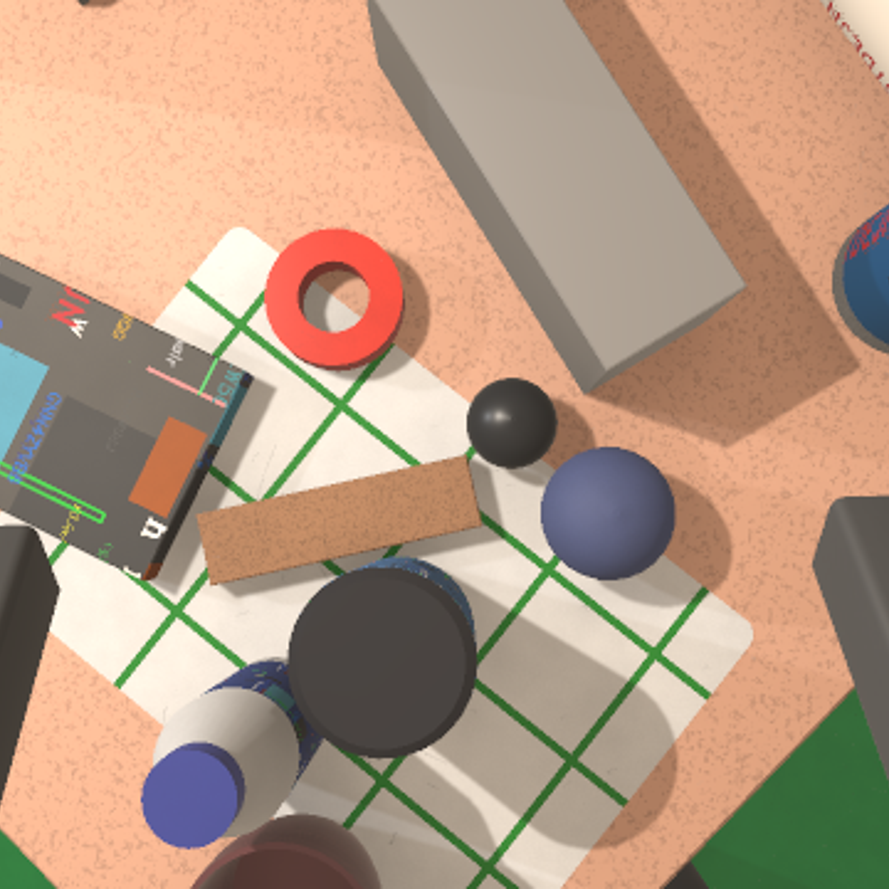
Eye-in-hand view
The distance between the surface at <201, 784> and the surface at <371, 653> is 2.8 in.
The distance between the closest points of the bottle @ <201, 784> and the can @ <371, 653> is 0.4 in.
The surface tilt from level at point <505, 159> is 0 degrees.
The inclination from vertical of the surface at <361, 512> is 90 degrees.
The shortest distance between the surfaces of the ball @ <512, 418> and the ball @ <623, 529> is 0.3 in.
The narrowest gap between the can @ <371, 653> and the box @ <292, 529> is 0.2 in.
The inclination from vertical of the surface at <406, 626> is 90 degrees.
